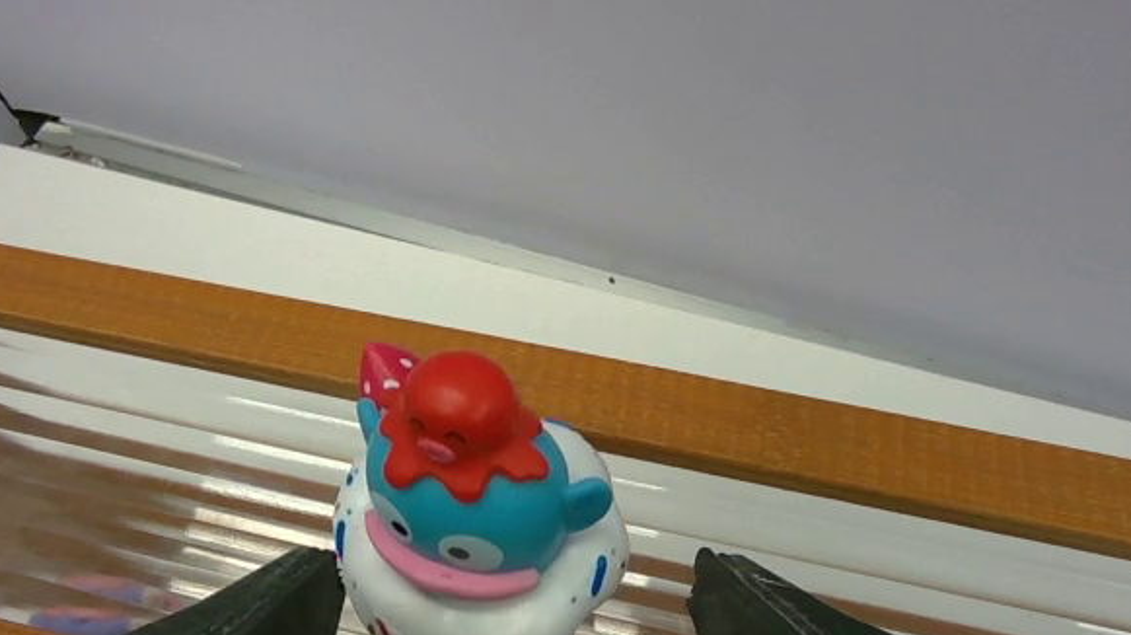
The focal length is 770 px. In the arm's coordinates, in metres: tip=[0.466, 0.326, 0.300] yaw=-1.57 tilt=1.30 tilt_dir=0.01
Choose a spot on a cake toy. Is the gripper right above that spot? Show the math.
Cake toy: pixel (475, 522)
Spot straight below the gripper: (502, 530)
Gap right in the image ≈ -0.001 m
Gap up in the image ≈ -0.018 m
Image right, in the arm's axes = (cos(yaw), sin(yaw)) = (cos(-1.57), sin(-1.57)) = (0.001, -1.000)
Image up, in the arm's axes = (-sin(yaw), cos(yaw)) = (1.000, 0.001)
Move = gap right · image right + gap up · image up = -0.001 · (0.001, -1.000) + (-0.018) · (1.000, 0.001) = (-0.018, 0.001) m
Target = tip + move = (0.466, 0.326) + (-0.018, 0.001) = (0.448, 0.327) m
Distance to move = √((-0.018)² + 0.001²) = 0.018 m
Lined up (within 0.02 m)? 0.018 < 0.02, so yes
